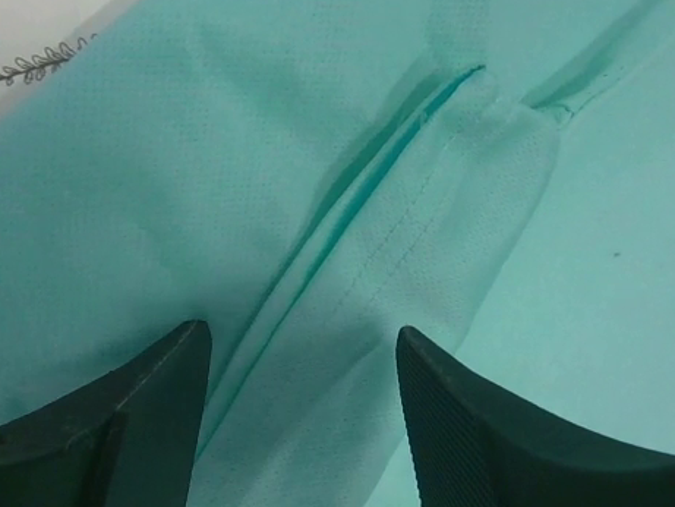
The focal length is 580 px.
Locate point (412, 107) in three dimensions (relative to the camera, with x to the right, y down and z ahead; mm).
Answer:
(20, -39, 158)

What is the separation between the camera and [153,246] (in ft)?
0.46

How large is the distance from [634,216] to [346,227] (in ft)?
0.40

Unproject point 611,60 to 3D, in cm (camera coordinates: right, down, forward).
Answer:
(8.7, -6.1, 18.8)

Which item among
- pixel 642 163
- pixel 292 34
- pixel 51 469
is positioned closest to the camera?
pixel 51 469

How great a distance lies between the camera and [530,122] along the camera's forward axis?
0.16m

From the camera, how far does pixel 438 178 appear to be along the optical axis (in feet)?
0.51

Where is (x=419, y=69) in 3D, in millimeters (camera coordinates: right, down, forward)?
(22, -49, 157)

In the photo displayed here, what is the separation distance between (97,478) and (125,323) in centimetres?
7.2

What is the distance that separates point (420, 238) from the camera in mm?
156

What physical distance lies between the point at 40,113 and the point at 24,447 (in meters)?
0.08

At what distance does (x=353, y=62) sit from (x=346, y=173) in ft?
0.09

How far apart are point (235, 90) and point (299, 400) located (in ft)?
0.28

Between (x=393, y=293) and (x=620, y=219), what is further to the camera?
(x=620, y=219)

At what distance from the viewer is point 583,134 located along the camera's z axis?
0.631ft

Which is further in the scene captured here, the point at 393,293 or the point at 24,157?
the point at 393,293

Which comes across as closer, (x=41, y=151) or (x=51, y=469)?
(x=51, y=469)

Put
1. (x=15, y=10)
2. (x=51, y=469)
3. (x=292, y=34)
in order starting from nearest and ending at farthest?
1. (x=51, y=469)
2. (x=15, y=10)
3. (x=292, y=34)

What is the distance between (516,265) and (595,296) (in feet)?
0.14

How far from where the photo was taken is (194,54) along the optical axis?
0.13 meters

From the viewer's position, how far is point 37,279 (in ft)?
0.42

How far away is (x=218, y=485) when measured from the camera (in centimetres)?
15.4

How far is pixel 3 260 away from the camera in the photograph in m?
0.12
